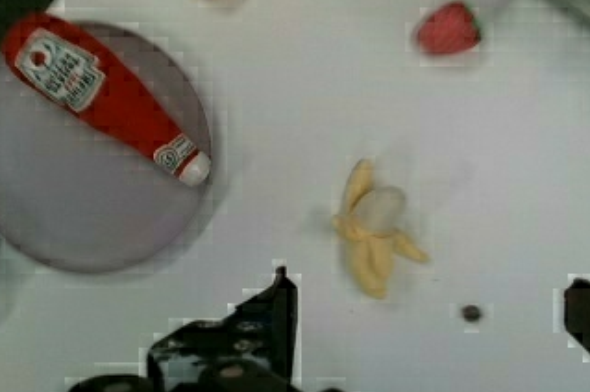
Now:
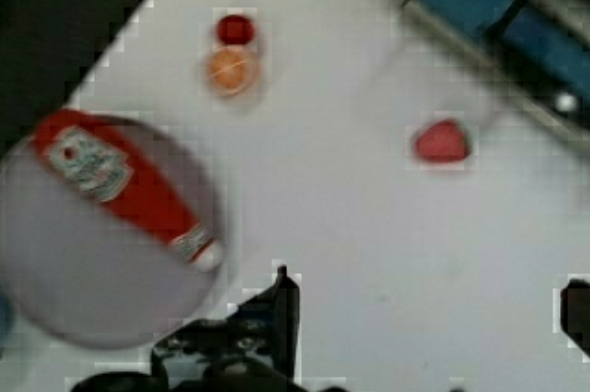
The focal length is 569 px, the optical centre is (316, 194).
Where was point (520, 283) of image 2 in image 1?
[529, 384]
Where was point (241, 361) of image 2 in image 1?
on the gripper
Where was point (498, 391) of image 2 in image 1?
out of view
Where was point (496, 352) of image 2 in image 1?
out of view
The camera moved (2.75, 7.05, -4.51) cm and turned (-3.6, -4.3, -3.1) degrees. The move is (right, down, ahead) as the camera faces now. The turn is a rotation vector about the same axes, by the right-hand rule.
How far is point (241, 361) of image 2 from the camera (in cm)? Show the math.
Same point in image 1: it moves with the camera, so can't triangulate
Depth ≈ 10.4 cm
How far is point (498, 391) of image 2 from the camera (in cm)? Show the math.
Same point in image 1: out of view, so can't triangulate
Depth ≈ 60.7 cm
